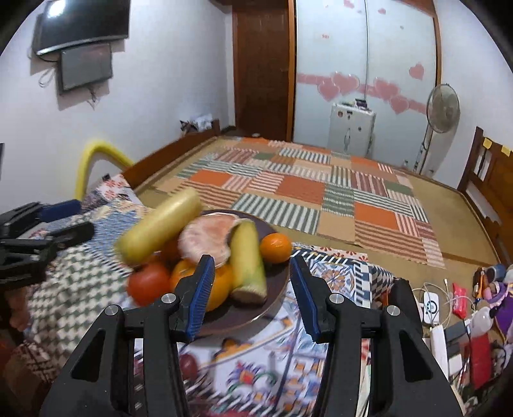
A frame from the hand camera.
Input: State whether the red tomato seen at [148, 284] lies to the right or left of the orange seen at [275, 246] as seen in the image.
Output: left
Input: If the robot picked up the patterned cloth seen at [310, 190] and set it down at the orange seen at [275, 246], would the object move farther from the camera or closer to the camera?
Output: closer
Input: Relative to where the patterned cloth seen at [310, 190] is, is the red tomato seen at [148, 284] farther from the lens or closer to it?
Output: closer
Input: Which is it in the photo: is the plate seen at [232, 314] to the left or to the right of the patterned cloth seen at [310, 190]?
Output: left
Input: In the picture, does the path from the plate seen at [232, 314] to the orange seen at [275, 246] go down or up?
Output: up
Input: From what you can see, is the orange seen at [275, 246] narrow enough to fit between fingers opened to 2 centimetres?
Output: no
